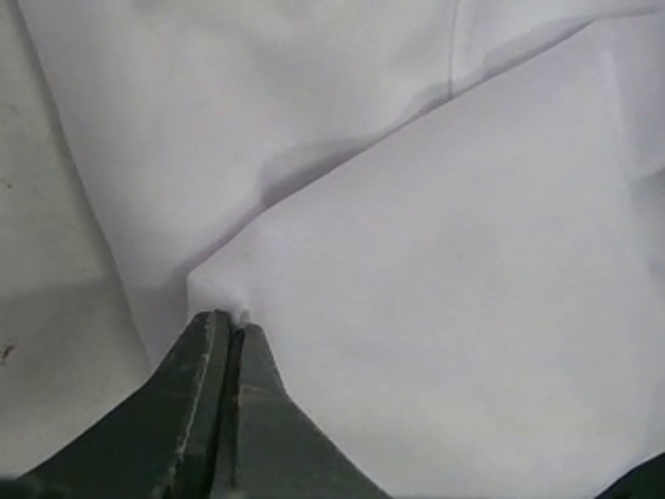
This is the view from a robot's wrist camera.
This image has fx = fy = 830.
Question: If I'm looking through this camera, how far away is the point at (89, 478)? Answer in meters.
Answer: 0.08 meters

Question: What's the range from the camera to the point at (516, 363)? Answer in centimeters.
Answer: 23 centimeters

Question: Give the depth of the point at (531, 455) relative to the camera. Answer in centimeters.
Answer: 24 centimeters

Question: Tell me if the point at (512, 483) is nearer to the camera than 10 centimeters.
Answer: no

